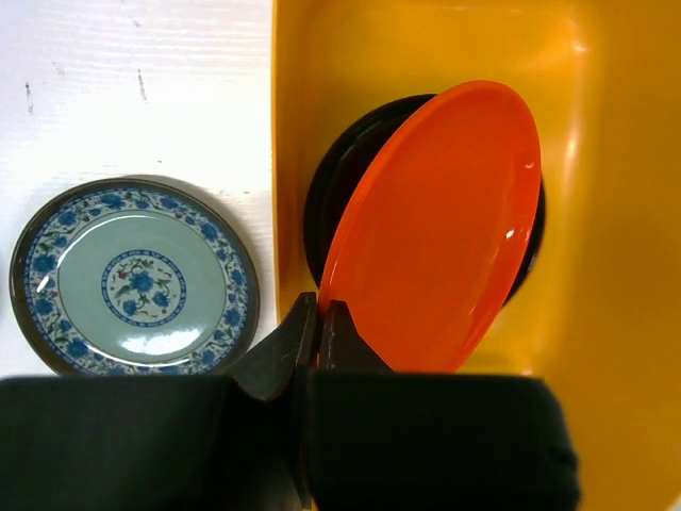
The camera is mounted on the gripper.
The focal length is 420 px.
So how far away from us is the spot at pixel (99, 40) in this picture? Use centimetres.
23.4 cm.
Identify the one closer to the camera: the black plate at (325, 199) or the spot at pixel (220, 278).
The black plate at (325, 199).
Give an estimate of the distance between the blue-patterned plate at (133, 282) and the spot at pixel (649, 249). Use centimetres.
30.9 cm.
